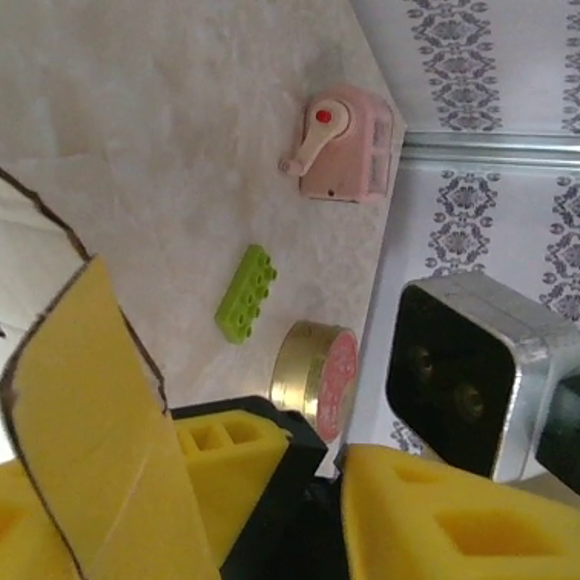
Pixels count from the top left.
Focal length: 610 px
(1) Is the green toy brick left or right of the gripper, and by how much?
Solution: right: 0.007 meters
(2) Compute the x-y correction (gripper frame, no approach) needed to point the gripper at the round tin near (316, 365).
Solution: right: 0.070 meters, down: 0.214 meters
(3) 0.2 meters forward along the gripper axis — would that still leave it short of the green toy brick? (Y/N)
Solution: Y
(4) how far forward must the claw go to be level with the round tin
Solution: 0.316 meters
